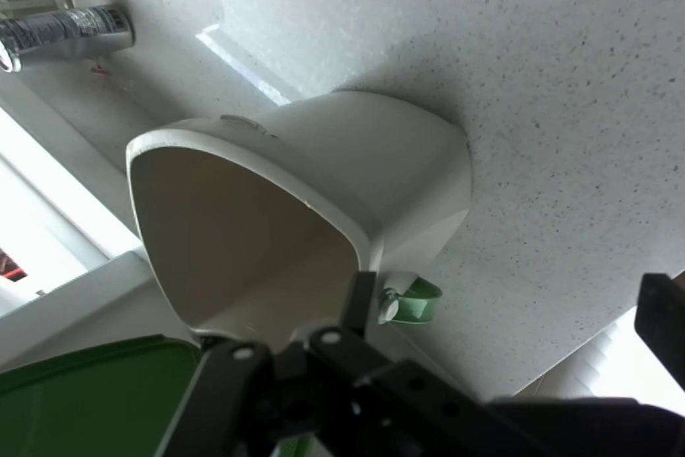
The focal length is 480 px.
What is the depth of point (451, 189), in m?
0.442
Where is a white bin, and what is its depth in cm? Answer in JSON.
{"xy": [307, 195], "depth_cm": 29.7}
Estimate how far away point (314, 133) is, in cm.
35.0
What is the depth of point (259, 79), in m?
0.591
